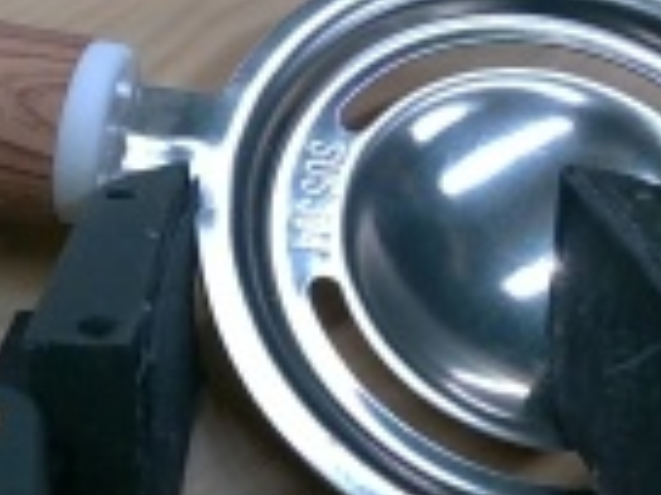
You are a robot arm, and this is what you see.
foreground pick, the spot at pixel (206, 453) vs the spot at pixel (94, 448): the spot at pixel (94, 448)
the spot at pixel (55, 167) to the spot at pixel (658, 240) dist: 5.3 cm
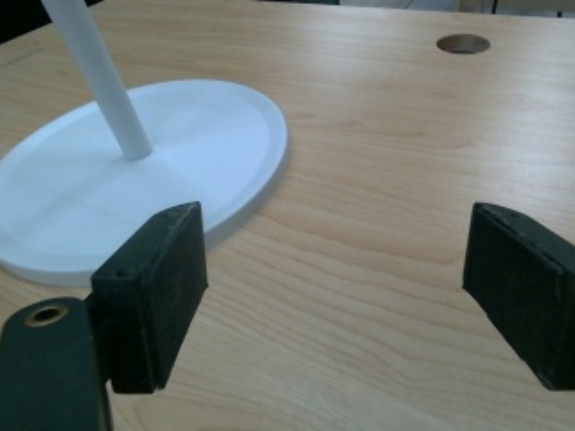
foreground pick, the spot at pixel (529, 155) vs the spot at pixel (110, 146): the spot at pixel (529, 155)
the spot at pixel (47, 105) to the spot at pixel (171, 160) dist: 19.5 cm
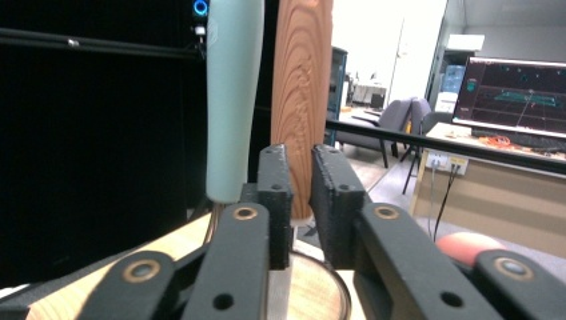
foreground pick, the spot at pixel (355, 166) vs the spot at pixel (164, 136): the spot at pixel (164, 136)
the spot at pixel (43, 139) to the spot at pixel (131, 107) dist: 31.0 cm
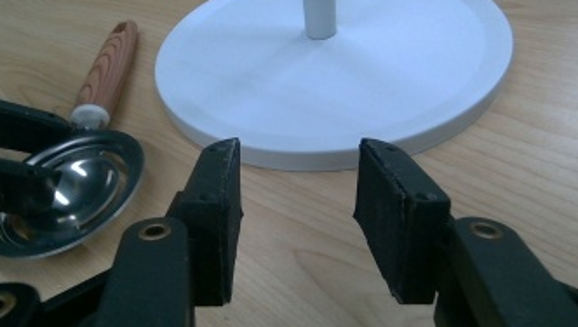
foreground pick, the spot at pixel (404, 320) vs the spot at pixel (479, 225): the spot at pixel (479, 225)
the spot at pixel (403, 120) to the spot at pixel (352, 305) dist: 8.6 cm
